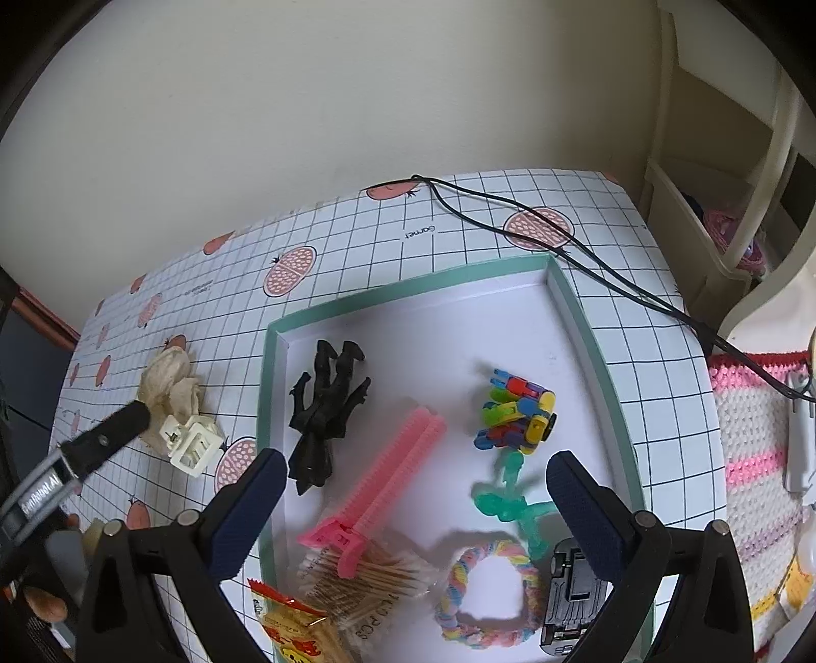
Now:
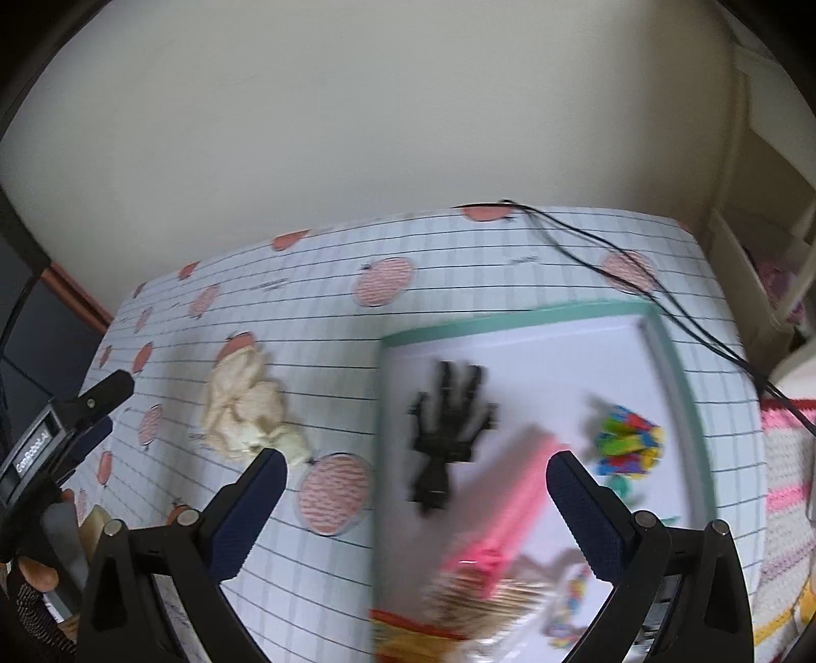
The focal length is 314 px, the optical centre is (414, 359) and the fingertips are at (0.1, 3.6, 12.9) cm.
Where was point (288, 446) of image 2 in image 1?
[203, 435]
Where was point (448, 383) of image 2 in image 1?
[322, 361]
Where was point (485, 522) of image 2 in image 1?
[349, 498]
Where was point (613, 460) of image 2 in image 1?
[495, 432]
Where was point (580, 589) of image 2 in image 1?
[460, 576]
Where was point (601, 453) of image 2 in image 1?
[485, 424]
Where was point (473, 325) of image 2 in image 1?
[355, 301]
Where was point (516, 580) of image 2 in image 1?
[389, 560]
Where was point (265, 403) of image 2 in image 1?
[185, 397]
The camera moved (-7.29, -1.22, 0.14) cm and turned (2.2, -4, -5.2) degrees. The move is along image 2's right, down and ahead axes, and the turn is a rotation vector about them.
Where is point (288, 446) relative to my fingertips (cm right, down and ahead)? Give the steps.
Match in image 1: (203, 435)
Lens distortion: too large to triangulate
Estimated depth ≈ 22.8 cm
Right of the camera ≈ -10.0 cm
Down from the camera ≈ 6.9 cm
From the fingertips = (right, down, depth) - fingertips = (-10.0, 6.9, 22.8) - (0.1, 3.6, 12.9) = (-10.1, 3.3, 9.9) cm
If I closed now, would that point be between the fingertips? no
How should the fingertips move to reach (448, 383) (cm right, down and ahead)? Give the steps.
Match in image 1: (322, 361)
Lens distortion: small
Corrected for the turn = (322, 361) rotated by (-2.2, 4, 5.2) degrees = (345, 366)
Parallax in x = 345 - 448 = -103 px
Pixels from centre = 345 - 414 = -69 px
Depth = (focal length · move right - pixels from centre · move ahead) / parallax = (314 · (-7.29) - (-69) · 0.14) / (-103) = (-2289.06 - (-9.66)) / (-103) = -2279.4 / (-103) = 22.1 cm
Right of the camera = (x - centre x) · depth / focal length = (448 - 414) · 22.1 / 314 = 2.4 cm
Down from the camera = (y - centre y) · depth / focal length = (383 - 359) · 22.1 / 314 = 1.7 cm
From the fingertips = (right, down, depth) - fingertips = (2.4, 1.7, 22.1) - (0.1, 3.6, 12.9) = (2.3, -1.9, 9.2) cm
If I closed now, would that point be between the fingertips? no
